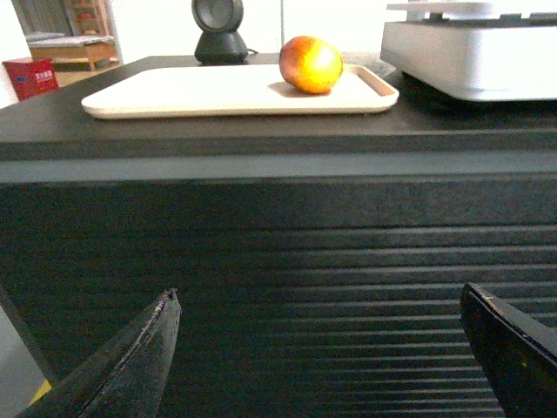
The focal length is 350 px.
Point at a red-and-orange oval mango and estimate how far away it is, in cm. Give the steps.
Location: (311, 64)
Endpoints: (296, 88), (324, 40)
Size in the image = √((324 - 296)² + (88 - 40)²) = 56 px
True size ≈ 5.7 cm
Distance from the camera = focal length · true size / size in the image = 350 · 5.7 / 56 = 35.6 cm
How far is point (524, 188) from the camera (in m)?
0.29
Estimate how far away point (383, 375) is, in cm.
40.3
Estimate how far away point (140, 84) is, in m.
0.46
